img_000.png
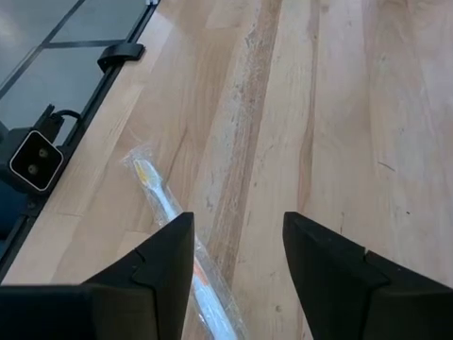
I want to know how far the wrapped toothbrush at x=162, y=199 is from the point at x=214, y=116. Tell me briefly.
It's about 10.0 cm.
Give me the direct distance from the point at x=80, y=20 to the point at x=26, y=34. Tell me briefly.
Around 38.4 cm.
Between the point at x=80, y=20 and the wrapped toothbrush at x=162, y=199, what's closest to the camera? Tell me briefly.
The wrapped toothbrush at x=162, y=199 is in front.
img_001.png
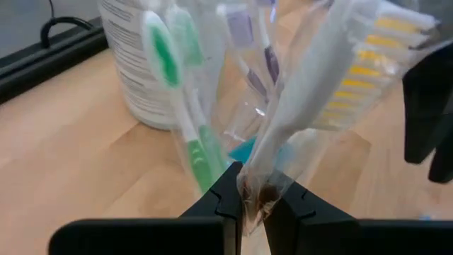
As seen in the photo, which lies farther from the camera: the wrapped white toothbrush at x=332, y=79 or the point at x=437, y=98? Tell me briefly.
My answer is the point at x=437, y=98.
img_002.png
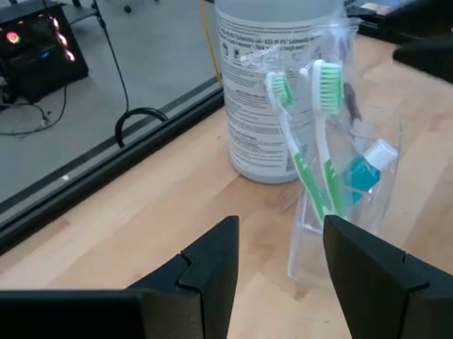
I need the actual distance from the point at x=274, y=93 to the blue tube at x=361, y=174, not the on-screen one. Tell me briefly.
About 11.5 cm, straight-line.
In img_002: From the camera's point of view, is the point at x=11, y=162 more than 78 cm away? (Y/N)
Y
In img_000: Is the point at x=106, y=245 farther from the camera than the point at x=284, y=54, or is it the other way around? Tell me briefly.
The farther one is the point at x=284, y=54.
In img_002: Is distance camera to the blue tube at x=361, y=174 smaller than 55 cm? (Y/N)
Y
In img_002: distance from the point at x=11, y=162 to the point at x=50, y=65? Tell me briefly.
77.0 cm
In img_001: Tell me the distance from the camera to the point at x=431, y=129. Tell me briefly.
15.9 cm from the camera.
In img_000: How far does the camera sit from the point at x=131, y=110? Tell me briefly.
32.2 cm from the camera.
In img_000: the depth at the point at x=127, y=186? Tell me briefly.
Roughly 26.6 cm.
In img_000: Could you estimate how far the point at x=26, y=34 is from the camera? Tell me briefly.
About 195.0 cm from the camera.
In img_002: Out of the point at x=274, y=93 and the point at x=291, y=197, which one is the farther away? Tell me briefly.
It's the point at x=291, y=197.
